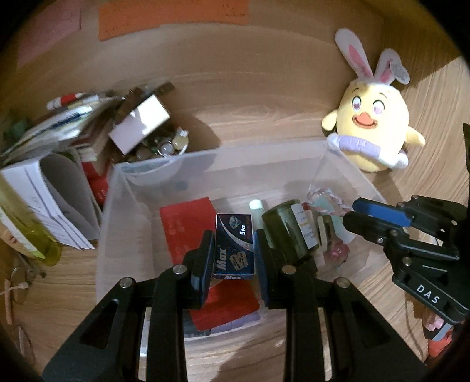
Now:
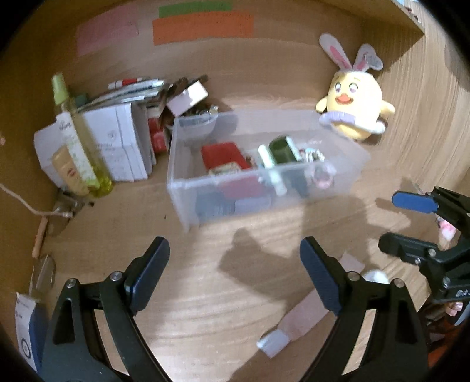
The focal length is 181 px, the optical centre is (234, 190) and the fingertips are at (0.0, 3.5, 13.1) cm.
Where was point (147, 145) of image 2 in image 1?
[85, 200]
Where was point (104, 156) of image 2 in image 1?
[39, 219]
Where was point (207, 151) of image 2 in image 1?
[167, 215]
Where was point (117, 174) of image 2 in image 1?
[61, 239]
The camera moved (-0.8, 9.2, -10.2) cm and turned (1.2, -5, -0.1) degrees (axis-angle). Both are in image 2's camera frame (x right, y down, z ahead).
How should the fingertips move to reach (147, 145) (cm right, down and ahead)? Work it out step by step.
In image 1: (85, 200)
Lens distortion: too large to triangulate
Depth by eye ≈ 26.7 cm
Right of the camera ≈ -14.5 cm
Down from the camera ≈ -7.3 cm
From the fingertips = (right, down, depth) - fingertips = (-14.5, -7.3, 26.7) - (0.0, 3.5, 13.1) = (-14.5, -10.8, 13.6) cm
Between the fingers? no
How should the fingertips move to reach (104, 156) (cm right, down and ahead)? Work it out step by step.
In image 1: (39, 219)
Lens distortion: too large to triangulate
Depth by eye ≈ 23.4 cm
Right of the camera ≈ -21.2 cm
Down from the camera ≈ -5.5 cm
From the fingertips = (right, down, depth) - fingertips = (-21.2, -5.5, 23.4) - (0.0, 3.5, 13.1) = (-21.2, -9.0, 10.3) cm
Between the fingers? no
